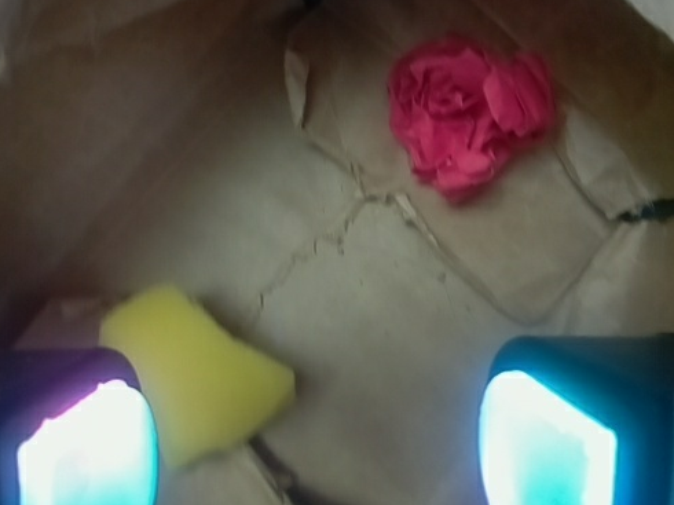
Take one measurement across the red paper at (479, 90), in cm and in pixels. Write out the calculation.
Actual size ≈ 5.6 cm
Endpoints: (408, 152), (523, 52)
Apparent size = sqrt((523 - 408)^2 + (152 - 52)^2) = 152 px
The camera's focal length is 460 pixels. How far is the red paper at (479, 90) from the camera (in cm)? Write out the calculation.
Depth = focal length * actual size / apparent size = 460 * 5.6 / 152 = 16.9 cm
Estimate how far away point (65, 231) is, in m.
0.187
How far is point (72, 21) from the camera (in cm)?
13.3
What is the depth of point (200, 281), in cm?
19.6
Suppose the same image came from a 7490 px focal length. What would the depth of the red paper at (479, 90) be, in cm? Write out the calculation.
Depth = focal length * actual size / apparent size = 7490 * 5.6 / 152 = 275.9 cm
